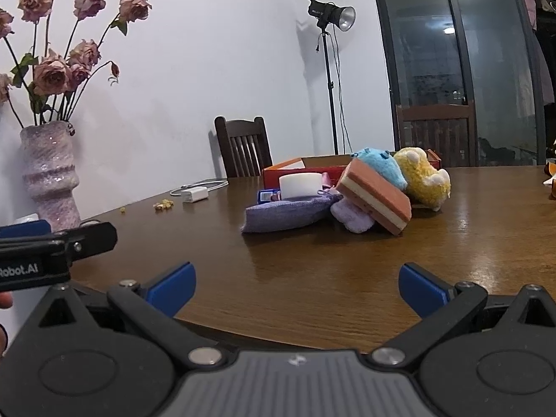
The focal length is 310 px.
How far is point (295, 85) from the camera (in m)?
2.067
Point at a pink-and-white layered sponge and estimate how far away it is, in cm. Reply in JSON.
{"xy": [375, 201], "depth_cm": 37.1}
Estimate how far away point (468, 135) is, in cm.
132.1
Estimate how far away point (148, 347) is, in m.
0.054
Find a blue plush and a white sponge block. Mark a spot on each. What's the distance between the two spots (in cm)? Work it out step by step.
Blue plush: at (382, 161), depth ≈ 42.6 cm
White sponge block: at (301, 184), depth ≈ 42.7 cm
Gap across the image ≈ 11.8 cm
Depth gap = 42.7 − 42.6 = 0.1 cm
Total distance = √(gap across the image² + depth gap²) = √(11.8² + 0.1²) = 11.8 cm
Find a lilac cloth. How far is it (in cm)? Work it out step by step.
Location: (354, 218)
Edges: (336, 202), (367, 230)
Size in pixels = √((367 − 336)² + (230 − 202)²) = 42 px
Real size ≈ 5.4 cm
Depth = focal length × real size / size in pixels = 310 × 5.4 / 42 = 39.9 cm
